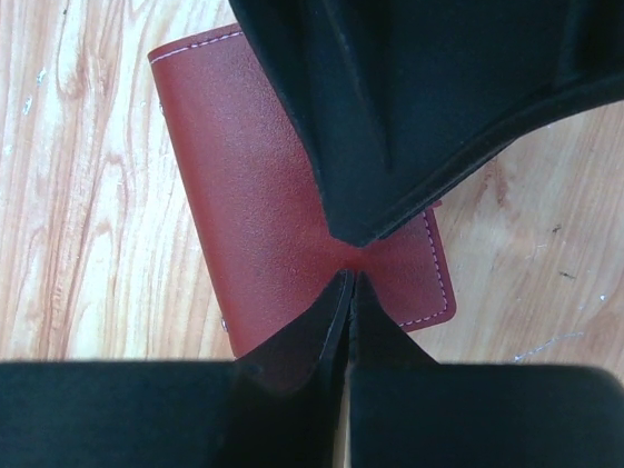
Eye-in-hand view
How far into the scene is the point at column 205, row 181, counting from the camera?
About 15 centimeters.

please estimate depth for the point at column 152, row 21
About 16 centimeters.

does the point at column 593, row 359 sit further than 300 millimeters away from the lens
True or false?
False.

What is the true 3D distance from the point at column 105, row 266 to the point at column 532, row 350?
About 16 centimeters.

